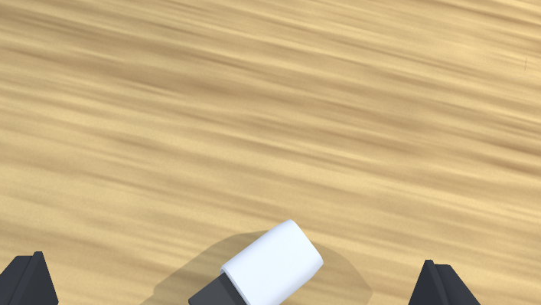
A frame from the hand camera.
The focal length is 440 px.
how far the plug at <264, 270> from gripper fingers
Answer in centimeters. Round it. 5 centimeters
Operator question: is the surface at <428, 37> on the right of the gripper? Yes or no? Yes
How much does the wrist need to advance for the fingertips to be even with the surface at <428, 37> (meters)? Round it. 0.14 meters
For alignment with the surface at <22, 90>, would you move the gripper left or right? Left
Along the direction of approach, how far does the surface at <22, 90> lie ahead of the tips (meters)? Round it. 0.09 meters
